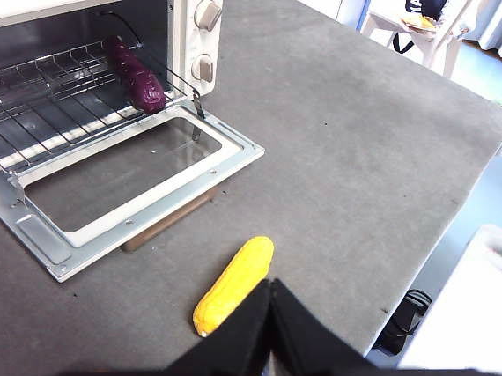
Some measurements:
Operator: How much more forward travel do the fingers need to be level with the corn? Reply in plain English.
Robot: Looking down the gripper's axis, the fingertips are behind the corn by 10.1 in.
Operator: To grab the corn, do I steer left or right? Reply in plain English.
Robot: Relative to my fingers, the corn is on my left.
